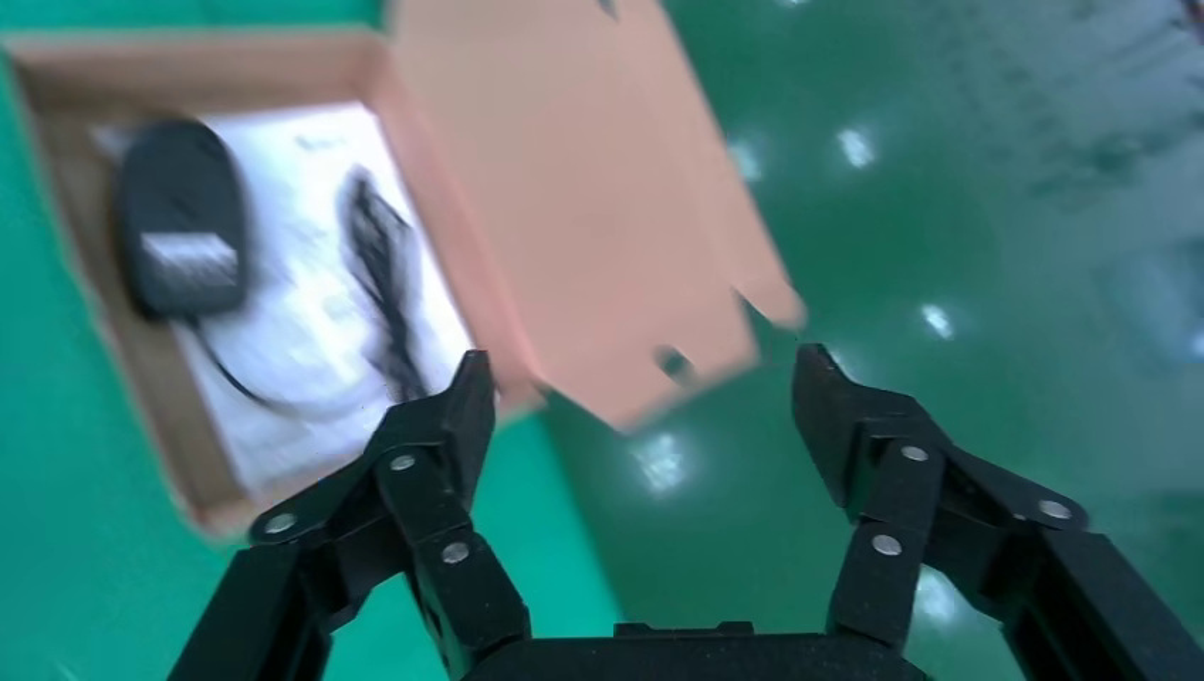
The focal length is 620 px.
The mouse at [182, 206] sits 30.6 cm from the camera.
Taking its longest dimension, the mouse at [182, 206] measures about 10.5 cm.
